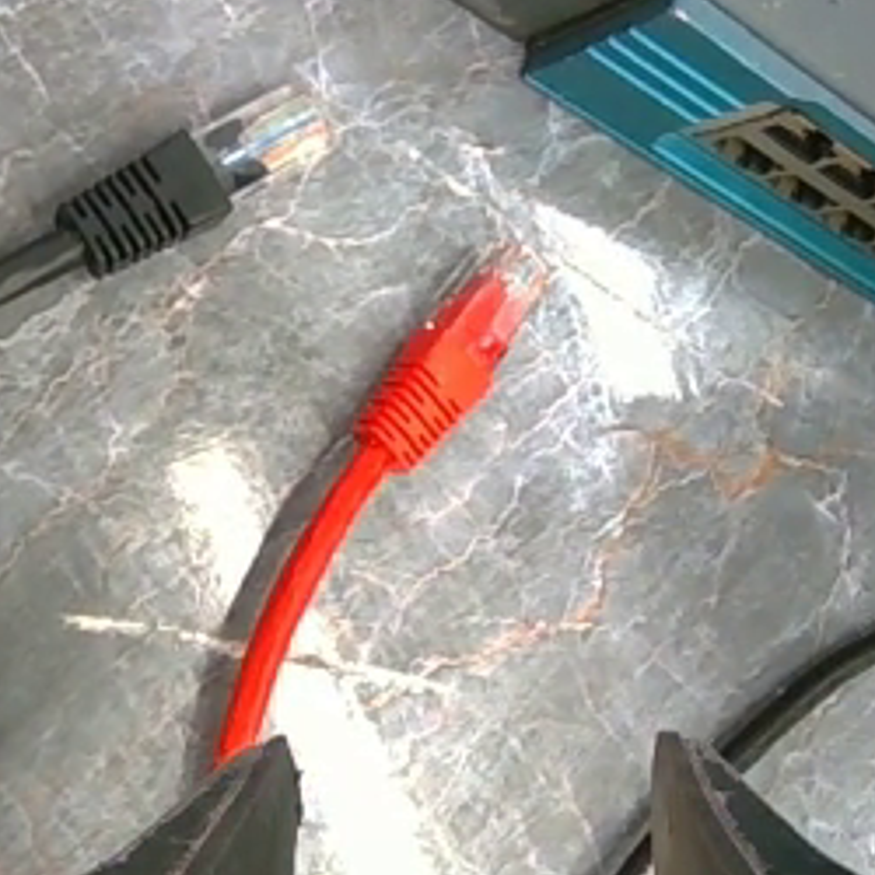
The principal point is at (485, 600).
Prompt: Using the camera axes x right, y down, z forward, what are the x, y, z coordinates of the red plug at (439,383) in millimetres?
Response: (-7, -35, 220)

